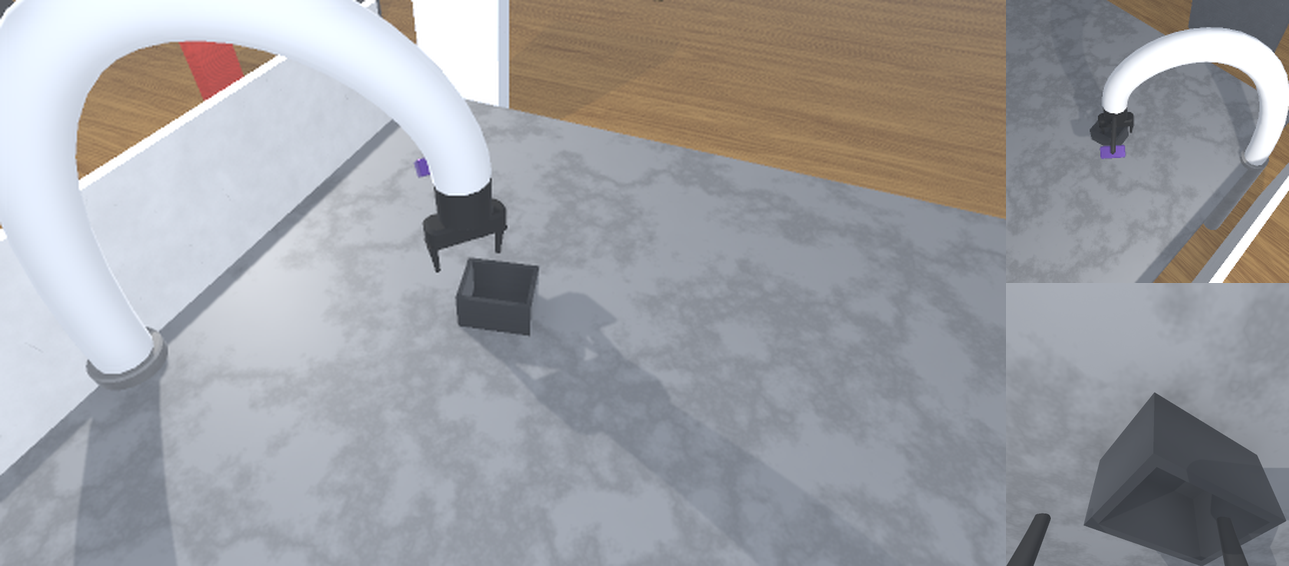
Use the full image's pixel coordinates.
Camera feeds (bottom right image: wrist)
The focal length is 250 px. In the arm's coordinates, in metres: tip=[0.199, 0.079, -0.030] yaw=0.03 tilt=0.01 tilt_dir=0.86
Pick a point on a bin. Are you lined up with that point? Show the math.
Bin: pixel (1172, 500)
Going straight down, the gripper lands at: (1136, 486)
Error right in the image ≈ 0.026 m
Error up in the image ≈ -0.072 m
Image right, in the arm's axes = (cos(yaw), sin(yaw)) = (cos(0.03), sin(0.03)) = (1.000, 0.030)
Image up, in the arm's axes = (-sin(yaw), cos(yaw)) = (-0.030, 1.000)
Move = error right × image right + error up × image up = 0.026 × (1.000, 0.030) + (-0.072) × (-0.030, 1.000) = (0.028, -0.071) m
Goal = tip + move = (0.199, 0.079) + (0.028, -0.071) = (0.227, 0.008) m
Distance to move = √(0.028² + (-0.071)²) = 0.076 m
Lined up (within 0.02 m)? 0.076 ≥ 0.02, so no
